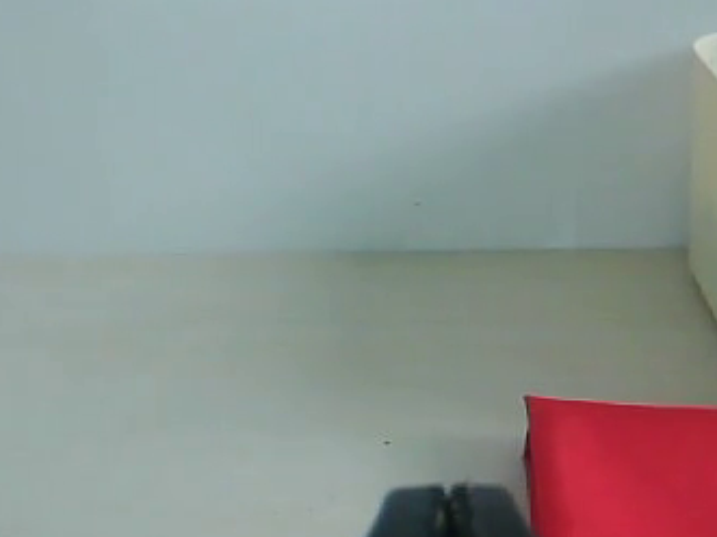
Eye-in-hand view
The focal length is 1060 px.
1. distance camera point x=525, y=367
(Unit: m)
It's about 0.550 meters away.
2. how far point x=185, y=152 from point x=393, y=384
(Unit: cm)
21.8 centimeters or so.
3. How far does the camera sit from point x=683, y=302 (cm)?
About 60.3 centimeters.
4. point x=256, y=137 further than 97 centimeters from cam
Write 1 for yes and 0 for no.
0
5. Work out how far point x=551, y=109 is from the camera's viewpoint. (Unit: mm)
Looks like 635 millimeters.
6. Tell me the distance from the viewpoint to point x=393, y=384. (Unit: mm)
It's roughly 543 millimeters from the lens.
